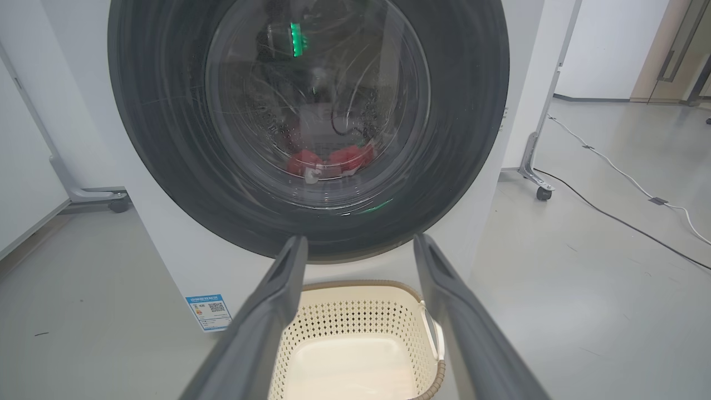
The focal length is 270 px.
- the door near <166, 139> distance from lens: 13 inches
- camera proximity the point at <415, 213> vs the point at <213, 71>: the point at <213, 71>
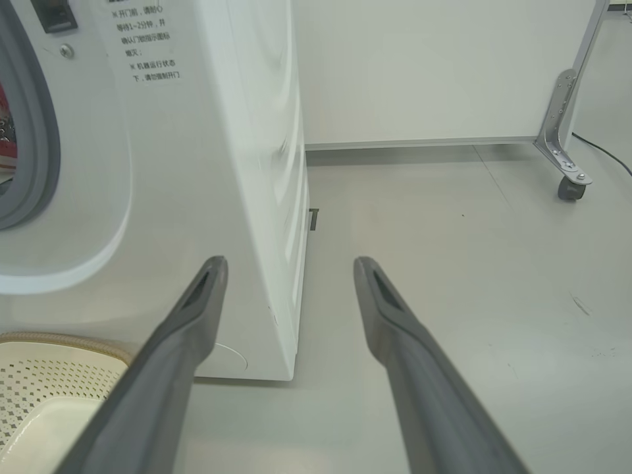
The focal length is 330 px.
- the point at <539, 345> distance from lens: 19 inches
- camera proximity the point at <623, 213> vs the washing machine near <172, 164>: the washing machine near <172, 164>
